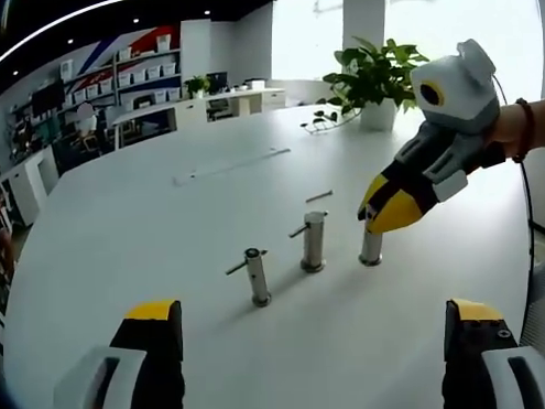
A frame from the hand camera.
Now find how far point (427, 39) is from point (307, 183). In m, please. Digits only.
2.51

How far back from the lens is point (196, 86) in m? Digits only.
2.83

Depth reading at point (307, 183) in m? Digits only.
0.42

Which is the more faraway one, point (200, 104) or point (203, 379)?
point (200, 104)

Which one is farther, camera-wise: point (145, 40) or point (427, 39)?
point (145, 40)

